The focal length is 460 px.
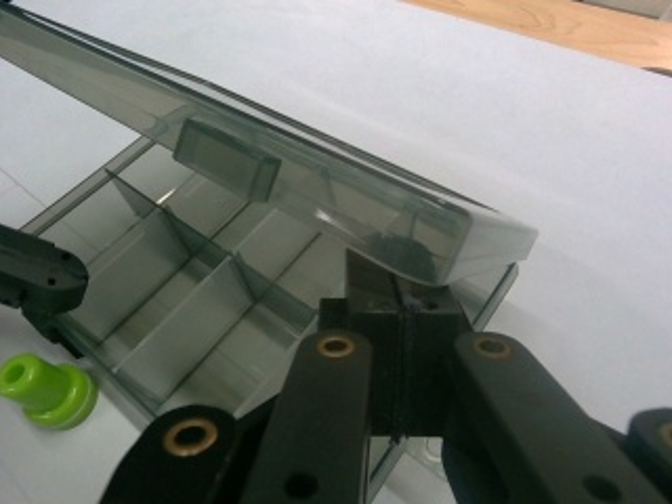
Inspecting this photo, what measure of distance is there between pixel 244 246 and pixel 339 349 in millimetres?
129

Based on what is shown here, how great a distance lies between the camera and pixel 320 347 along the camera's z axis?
2.83 inches

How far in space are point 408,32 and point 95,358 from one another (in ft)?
1.01

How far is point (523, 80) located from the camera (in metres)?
0.30

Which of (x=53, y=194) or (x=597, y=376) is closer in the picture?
(x=597, y=376)

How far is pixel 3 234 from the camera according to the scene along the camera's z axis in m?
0.17

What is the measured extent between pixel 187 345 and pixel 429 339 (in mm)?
144

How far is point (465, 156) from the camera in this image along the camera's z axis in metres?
0.27

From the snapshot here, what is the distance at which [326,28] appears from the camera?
365mm

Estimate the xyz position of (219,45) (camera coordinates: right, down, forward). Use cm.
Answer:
(-9.3, -16.6, 36.7)

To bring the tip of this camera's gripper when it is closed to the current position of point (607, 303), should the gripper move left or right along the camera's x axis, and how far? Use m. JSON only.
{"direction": "right", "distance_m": 0.115}

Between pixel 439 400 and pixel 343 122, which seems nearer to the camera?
pixel 439 400

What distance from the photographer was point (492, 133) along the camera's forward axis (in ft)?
0.91

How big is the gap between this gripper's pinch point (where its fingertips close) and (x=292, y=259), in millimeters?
127

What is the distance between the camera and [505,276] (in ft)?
0.57

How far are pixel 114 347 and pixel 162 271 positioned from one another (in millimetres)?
42

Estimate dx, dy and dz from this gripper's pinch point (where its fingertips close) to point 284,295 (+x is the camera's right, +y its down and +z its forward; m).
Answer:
(-0.031, 0.011, 0.071)

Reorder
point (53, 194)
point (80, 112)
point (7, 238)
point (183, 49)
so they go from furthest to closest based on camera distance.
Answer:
point (183, 49) → point (80, 112) → point (53, 194) → point (7, 238)

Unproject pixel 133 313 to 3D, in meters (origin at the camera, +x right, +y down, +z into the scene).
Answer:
(-0.101, 0.031, 0.229)

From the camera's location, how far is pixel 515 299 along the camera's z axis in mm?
213

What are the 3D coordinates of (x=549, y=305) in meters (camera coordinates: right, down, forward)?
(0.099, 0.025, 0.210)

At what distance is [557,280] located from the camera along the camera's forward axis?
21.7 cm

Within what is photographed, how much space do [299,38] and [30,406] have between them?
1.001 feet

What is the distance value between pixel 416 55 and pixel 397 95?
0.05 meters

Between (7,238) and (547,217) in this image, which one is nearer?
(7,238)

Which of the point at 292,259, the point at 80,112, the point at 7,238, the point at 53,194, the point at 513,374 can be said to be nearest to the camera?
the point at 513,374

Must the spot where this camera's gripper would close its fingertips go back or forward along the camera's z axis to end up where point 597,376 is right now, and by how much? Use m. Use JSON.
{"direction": "forward", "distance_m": 0.077}
